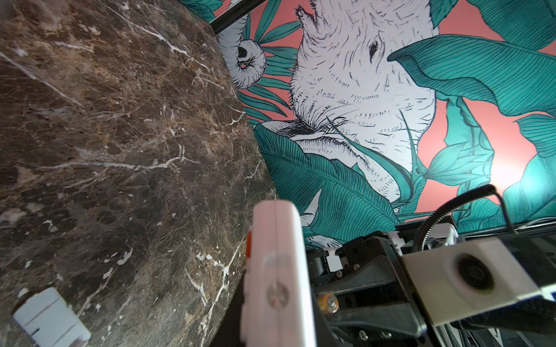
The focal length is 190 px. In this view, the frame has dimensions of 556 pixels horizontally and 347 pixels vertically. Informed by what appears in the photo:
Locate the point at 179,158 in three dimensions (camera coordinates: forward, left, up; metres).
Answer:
(0.359, 0.170, 0.015)

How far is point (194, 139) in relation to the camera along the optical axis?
414mm

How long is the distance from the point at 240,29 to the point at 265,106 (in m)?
0.276

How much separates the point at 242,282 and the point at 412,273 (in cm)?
16.9

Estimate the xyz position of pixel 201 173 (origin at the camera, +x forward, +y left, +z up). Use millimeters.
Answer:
(401, 146, -11)

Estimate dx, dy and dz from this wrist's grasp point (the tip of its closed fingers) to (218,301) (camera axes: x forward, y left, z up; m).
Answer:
(0.245, 0.093, -0.168)

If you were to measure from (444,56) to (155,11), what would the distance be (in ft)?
2.629

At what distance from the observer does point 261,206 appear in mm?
60

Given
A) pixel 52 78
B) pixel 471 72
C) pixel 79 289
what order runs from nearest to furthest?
pixel 79 289 → pixel 52 78 → pixel 471 72

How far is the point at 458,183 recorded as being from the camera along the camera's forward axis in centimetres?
67.0

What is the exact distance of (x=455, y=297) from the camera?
0.138 metres

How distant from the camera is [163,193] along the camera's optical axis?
1.008 feet

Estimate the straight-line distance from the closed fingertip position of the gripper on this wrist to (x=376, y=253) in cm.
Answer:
13.6

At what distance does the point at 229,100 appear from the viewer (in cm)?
63.0

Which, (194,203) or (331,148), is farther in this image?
(331,148)

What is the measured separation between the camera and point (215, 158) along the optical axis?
1.528 ft

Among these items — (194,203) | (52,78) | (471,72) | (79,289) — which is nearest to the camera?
(79,289)

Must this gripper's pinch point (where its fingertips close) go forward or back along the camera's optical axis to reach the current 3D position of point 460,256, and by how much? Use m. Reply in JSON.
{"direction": "forward", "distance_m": 0.036}

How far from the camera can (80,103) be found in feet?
0.784

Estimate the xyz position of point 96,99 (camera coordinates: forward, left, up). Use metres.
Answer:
(0.258, 0.233, 0.085)

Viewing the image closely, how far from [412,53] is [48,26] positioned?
82.8cm

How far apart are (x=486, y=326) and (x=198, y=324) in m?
0.334

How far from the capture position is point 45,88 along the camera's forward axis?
0.213 m

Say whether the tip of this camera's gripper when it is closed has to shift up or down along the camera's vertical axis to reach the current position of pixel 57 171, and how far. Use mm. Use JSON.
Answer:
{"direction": "up", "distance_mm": 47}

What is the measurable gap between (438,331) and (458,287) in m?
0.063

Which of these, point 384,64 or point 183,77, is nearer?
point 183,77

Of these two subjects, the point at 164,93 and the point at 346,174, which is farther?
the point at 346,174
